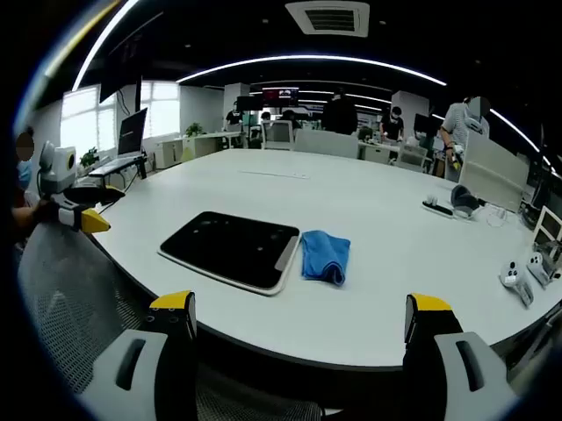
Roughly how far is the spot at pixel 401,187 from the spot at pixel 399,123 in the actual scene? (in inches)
about 158.1in

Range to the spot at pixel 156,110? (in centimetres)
about 357.3cm

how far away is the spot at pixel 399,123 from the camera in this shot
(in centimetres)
about 344.5cm

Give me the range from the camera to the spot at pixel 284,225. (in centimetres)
about 35.4cm

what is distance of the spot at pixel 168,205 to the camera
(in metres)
about 0.424m

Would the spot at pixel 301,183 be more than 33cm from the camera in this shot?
yes

